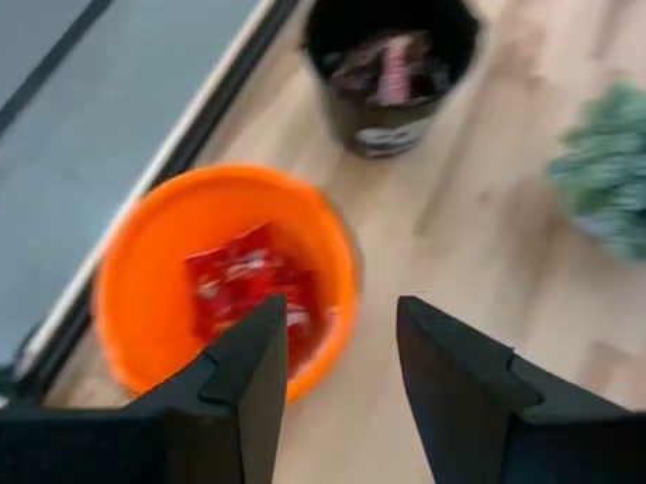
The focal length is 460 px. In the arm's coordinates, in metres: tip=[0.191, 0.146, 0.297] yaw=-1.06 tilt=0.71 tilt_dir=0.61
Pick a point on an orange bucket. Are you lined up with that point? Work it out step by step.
Orange bucket: pixel (224, 282)
Going straight down, the gripper lands at: (348, 381)
Offset right in the picture ≈ -0.096 m
Offset up in the picture ≈ 0.074 m
Picture right, in the arm's axes = (cos(yaw), sin(yaw)) = (cos(-1.06), sin(-1.06)) = (0.489, -0.872)
Picture up, in the arm's axes = (-sin(yaw), cos(yaw)) = (0.872, 0.489)
Move = offset right * picture right + offset up * picture up = -0.096 * (0.489, -0.872) + 0.074 * (0.872, 0.489) = (0.018, 0.120) m
New position = tip + move = (0.191, 0.146) + (0.018, 0.120) = (0.209, 0.266) m
Distance to move = sqrt(0.018^2 + 0.120^2) = 0.121 m
Lined up (within 0.02 m)? 0.121 >= 0.02, so no
